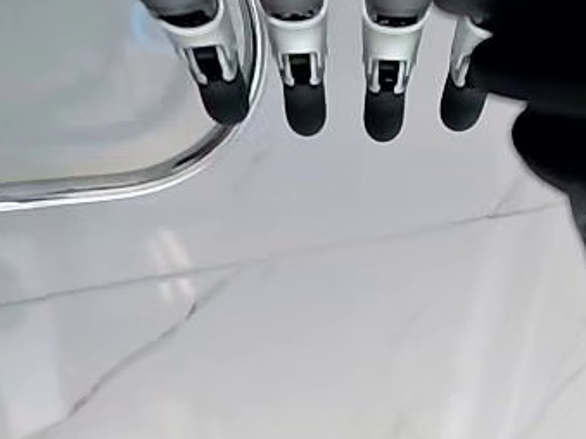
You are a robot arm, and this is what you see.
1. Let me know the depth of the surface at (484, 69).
6.4 cm.
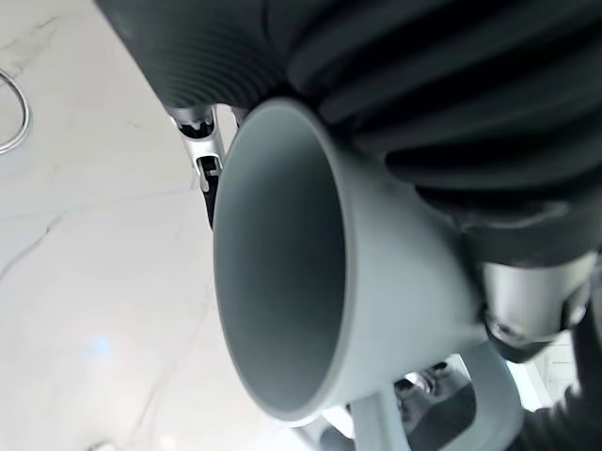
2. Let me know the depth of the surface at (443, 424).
11.8 cm.
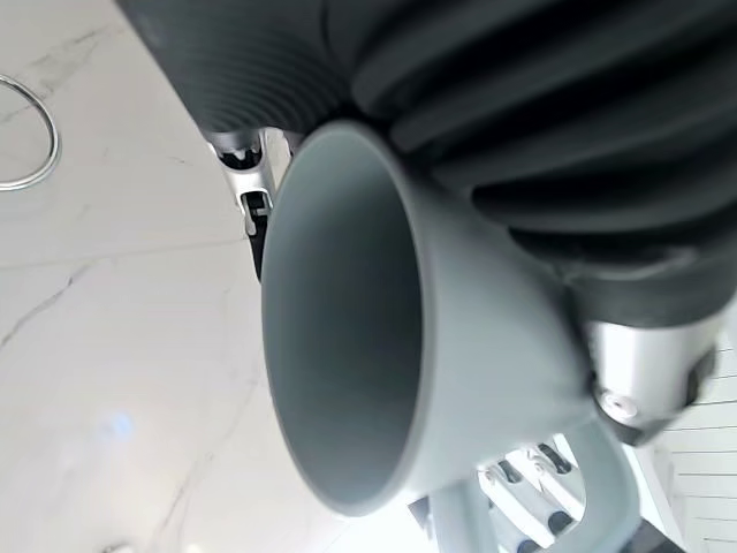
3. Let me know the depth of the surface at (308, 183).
10.2 cm.
